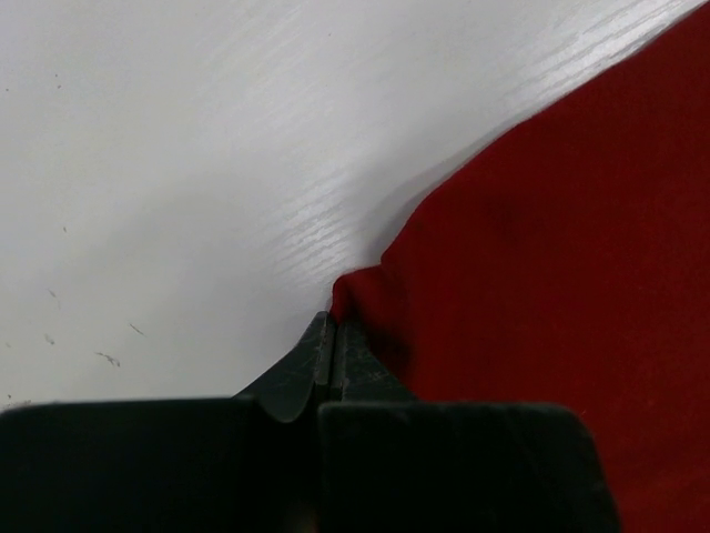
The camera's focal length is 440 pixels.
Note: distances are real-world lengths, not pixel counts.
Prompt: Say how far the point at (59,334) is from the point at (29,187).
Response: 5.8 centimeters

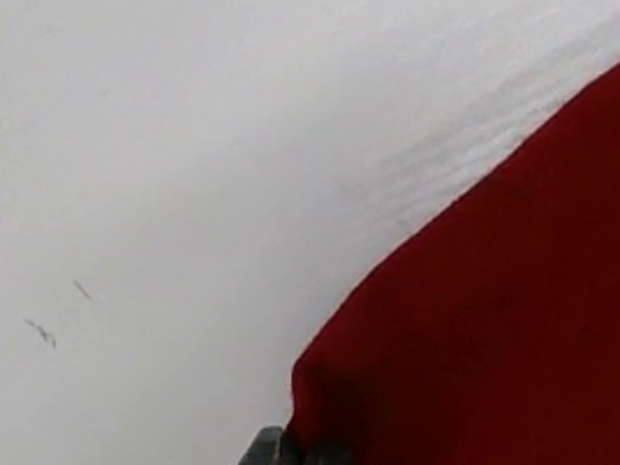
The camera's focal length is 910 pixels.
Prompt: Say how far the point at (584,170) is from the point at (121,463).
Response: 13.9 centimeters

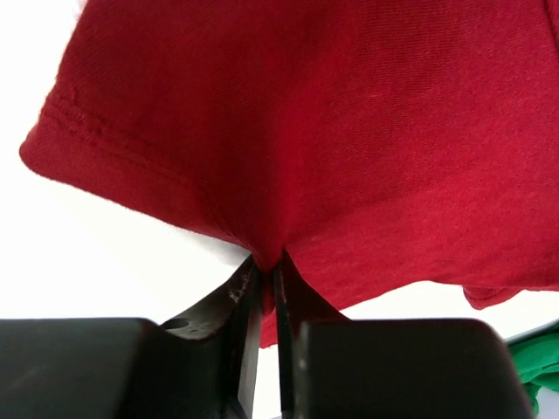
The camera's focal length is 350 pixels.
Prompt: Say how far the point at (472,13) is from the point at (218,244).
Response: 11.4 centimeters

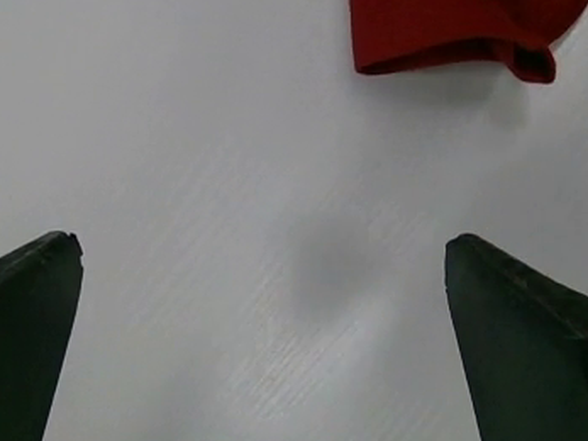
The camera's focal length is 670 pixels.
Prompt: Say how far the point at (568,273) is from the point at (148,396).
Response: 18.6 centimeters

